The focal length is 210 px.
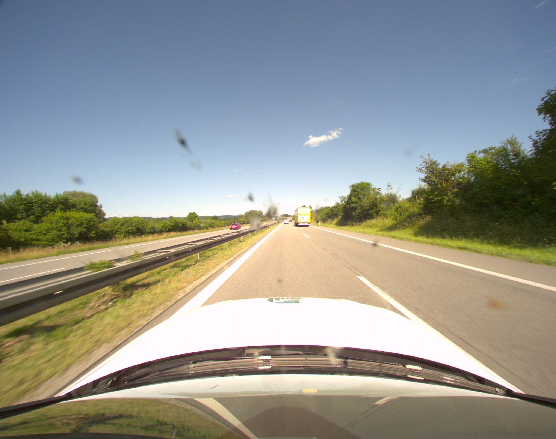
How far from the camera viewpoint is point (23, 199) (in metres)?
60.1

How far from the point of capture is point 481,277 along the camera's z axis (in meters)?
5.20

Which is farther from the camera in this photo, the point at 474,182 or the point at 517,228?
the point at 474,182

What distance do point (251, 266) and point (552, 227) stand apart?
13471mm

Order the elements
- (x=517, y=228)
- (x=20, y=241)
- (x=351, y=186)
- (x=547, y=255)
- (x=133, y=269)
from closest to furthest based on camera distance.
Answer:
1. (x=133, y=269)
2. (x=547, y=255)
3. (x=517, y=228)
4. (x=20, y=241)
5. (x=351, y=186)

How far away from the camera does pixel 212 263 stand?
723cm

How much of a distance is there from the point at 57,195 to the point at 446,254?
9928 centimetres

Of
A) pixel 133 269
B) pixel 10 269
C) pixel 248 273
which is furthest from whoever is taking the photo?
pixel 10 269

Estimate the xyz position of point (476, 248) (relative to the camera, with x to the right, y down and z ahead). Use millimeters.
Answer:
(8826, 1338, 9409)

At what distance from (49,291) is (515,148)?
23.3 m

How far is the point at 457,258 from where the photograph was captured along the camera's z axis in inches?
298

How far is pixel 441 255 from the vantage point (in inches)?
322

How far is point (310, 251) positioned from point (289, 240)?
215 inches

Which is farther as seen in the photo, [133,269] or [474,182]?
[474,182]

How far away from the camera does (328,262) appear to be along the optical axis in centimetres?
722

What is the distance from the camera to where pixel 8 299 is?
2.29 metres

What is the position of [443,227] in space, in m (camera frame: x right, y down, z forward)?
(12.15, 0.67, 15.67)

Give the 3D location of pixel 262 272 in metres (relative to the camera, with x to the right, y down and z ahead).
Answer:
(-0.57, 1.54, 5.93)

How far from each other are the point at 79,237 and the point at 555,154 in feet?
136

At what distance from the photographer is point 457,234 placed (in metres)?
13.8

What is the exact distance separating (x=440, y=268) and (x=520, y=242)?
773cm

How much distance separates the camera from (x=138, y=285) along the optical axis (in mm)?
4809

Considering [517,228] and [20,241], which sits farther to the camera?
[20,241]
